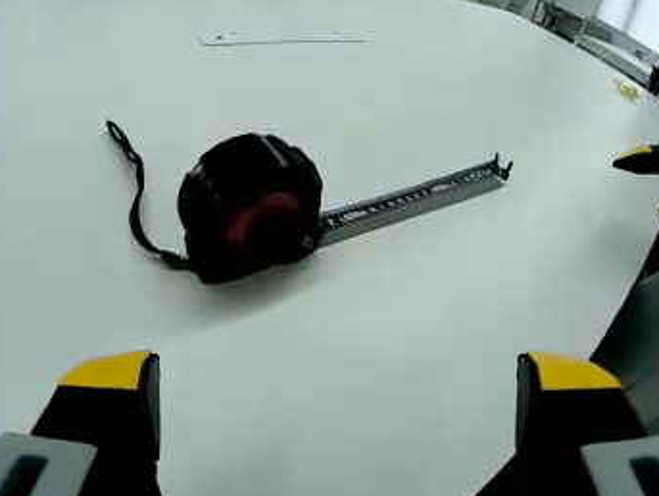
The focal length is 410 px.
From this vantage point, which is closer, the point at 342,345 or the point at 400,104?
the point at 342,345

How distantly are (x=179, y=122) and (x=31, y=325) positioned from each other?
242 millimetres

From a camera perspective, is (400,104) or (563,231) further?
(400,104)

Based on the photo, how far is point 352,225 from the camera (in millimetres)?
308

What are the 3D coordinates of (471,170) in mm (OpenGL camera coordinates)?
(144, 76, -389)

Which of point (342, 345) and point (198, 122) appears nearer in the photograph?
point (342, 345)

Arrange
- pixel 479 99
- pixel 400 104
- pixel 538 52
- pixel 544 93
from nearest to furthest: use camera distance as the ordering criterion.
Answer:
pixel 400 104, pixel 479 99, pixel 544 93, pixel 538 52

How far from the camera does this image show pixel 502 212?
36.9 cm

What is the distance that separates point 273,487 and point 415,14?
110.6 cm

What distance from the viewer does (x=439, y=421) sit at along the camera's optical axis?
214 mm

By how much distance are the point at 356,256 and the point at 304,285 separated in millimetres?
48

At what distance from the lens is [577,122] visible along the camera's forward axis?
636mm

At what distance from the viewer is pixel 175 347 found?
0.215m

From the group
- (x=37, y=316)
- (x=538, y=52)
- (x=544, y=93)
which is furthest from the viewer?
(x=538, y=52)

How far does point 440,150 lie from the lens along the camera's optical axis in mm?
426

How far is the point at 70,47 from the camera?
1.401ft

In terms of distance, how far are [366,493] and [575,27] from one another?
5851mm

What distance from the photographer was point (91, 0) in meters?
0.573

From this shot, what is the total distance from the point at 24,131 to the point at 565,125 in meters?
0.787

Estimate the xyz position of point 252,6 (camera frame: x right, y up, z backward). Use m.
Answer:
(-0.159, 0.461, -0.679)

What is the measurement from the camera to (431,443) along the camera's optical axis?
205 millimetres

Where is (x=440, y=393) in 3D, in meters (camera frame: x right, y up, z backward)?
(0.065, -0.090, -0.228)

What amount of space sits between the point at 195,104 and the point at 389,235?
24.3cm
